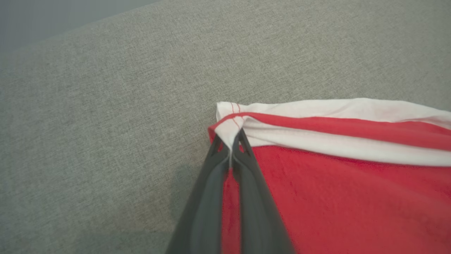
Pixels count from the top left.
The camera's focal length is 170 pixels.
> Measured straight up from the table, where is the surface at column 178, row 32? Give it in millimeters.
0 mm.
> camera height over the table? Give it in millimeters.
135 mm.
